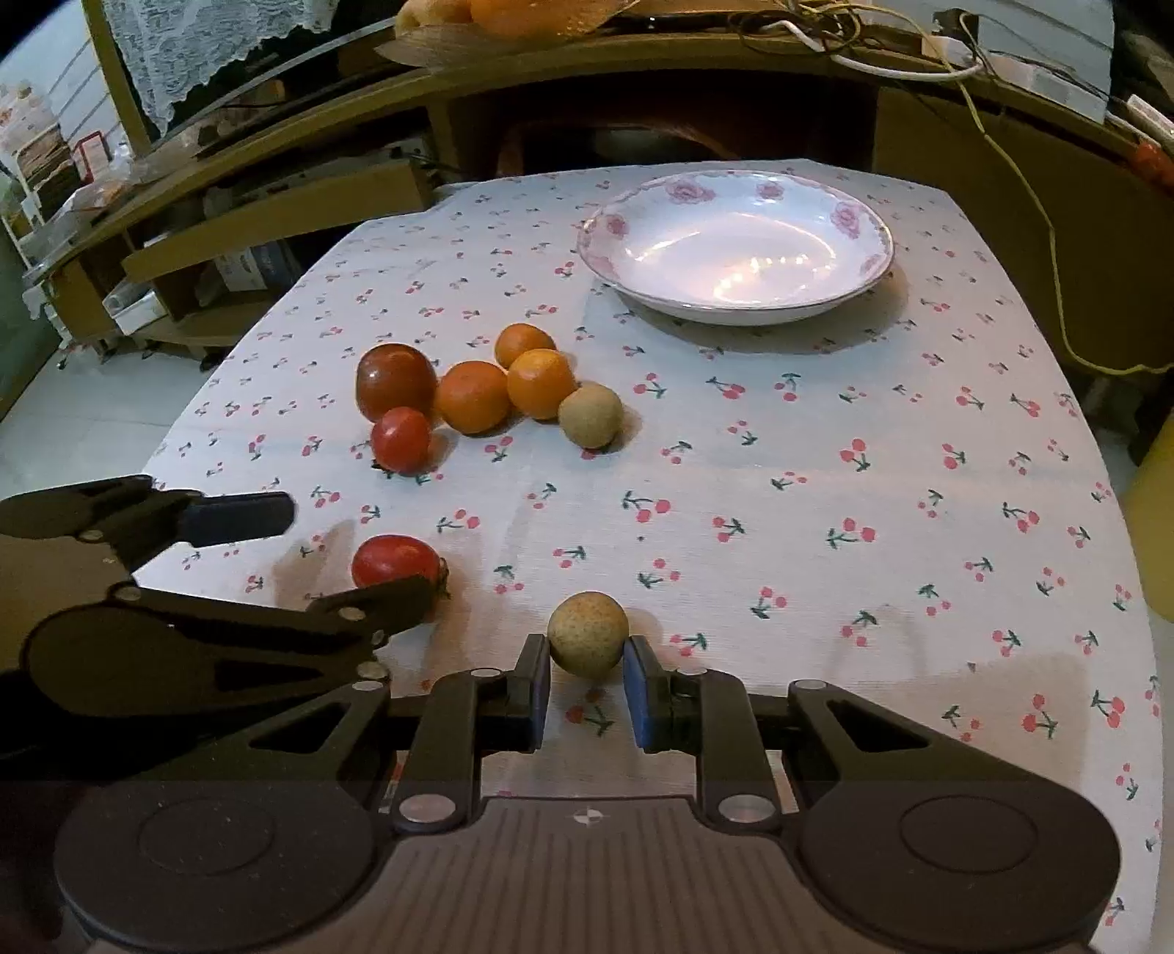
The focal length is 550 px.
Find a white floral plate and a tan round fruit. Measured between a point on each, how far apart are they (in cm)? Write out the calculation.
White floral plate: at (719, 246), depth: about 30.2 cm
Tan round fruit: at (588, 624), depth: about 14.5 cm
Offset in the image plane: about 21.2 cm
Depth offset = 30.2 - 14.5 = 15.7 cm
Total distance = sqrt(offset in the image plane^2 + depth offset^2) = sqrt(21.2^2 + 15.7^2) = 26.4 cm
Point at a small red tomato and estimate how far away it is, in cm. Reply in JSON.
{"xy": [401, 435], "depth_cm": 22.9}
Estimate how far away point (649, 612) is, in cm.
18.4
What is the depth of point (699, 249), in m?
0.304
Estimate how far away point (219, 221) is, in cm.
50.4
